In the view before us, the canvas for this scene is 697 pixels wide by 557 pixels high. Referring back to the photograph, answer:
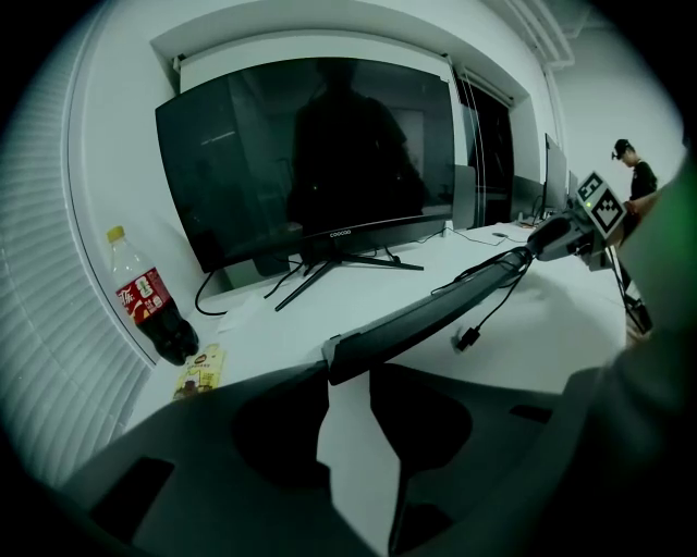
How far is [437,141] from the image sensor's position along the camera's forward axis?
282 millimetres

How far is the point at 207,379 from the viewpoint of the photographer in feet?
0.591

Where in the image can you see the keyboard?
[435, 311]

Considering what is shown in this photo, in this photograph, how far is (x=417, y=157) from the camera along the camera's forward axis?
29.5 cm

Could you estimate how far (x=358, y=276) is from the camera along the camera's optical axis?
0.390 m

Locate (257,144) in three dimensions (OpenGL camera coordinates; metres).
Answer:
(-0.158, 0.235, -0.218)

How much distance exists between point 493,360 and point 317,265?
1.434 ft

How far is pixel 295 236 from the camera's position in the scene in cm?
32.3

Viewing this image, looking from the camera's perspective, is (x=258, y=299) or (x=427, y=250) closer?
(x=258, y=299)

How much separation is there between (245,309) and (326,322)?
192mm

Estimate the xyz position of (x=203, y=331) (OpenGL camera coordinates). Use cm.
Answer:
(-32.0, -11.7, -28.5)

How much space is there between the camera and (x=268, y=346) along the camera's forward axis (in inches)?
9.31

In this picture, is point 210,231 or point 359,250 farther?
point 359,250

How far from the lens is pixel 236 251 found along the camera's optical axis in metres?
0.303

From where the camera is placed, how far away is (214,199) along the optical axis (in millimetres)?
242

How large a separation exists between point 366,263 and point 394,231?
6.41 inches

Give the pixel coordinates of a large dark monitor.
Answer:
(317, 164)

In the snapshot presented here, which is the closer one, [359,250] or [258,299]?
[258,299]

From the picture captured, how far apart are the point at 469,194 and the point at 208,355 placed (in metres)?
0.898
